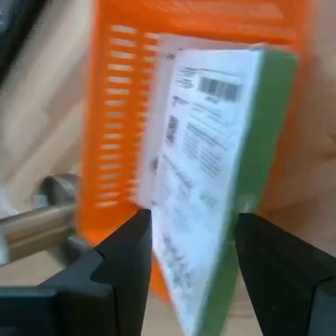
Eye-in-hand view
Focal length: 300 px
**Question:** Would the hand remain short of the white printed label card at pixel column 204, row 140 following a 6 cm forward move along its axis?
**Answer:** no

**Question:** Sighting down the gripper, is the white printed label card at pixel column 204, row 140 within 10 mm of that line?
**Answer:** no

